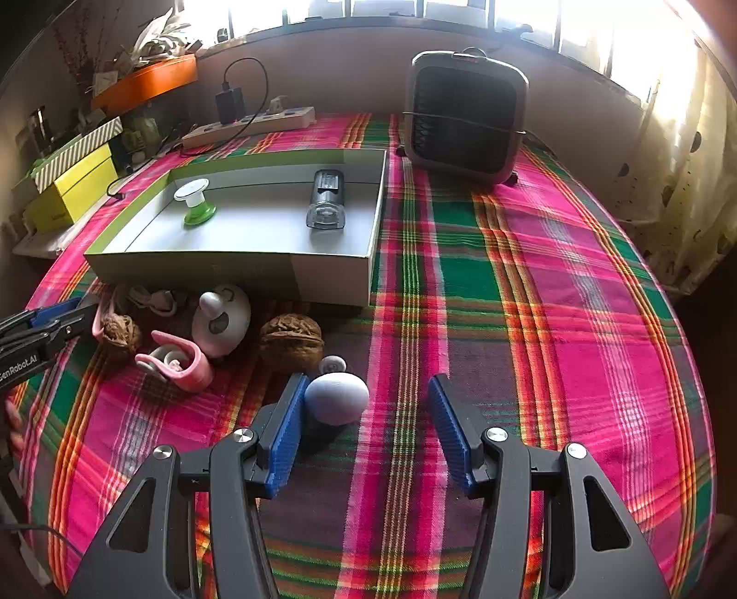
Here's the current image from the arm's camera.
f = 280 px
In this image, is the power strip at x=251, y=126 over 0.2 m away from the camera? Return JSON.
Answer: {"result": true}
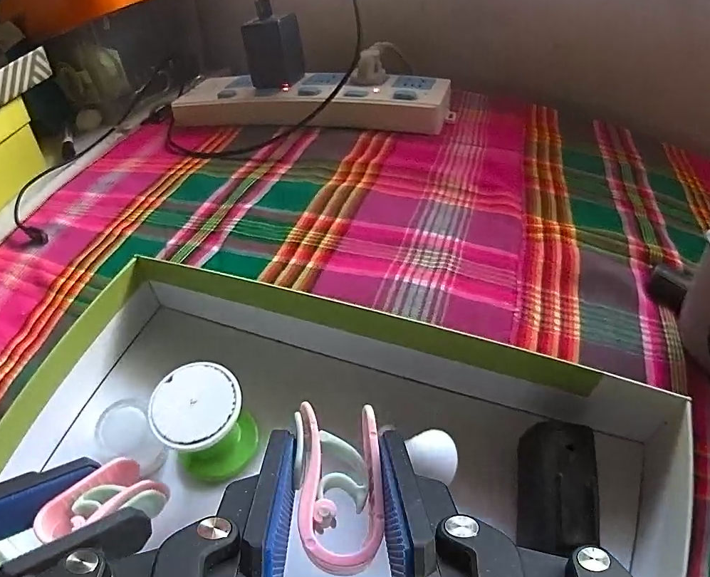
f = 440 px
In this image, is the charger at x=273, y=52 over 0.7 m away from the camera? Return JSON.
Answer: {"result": false}
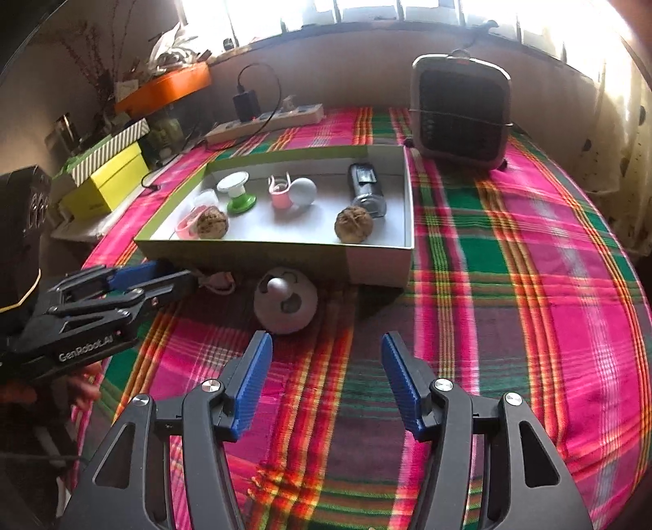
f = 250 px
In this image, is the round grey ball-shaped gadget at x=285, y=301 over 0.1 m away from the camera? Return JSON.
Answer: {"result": true}
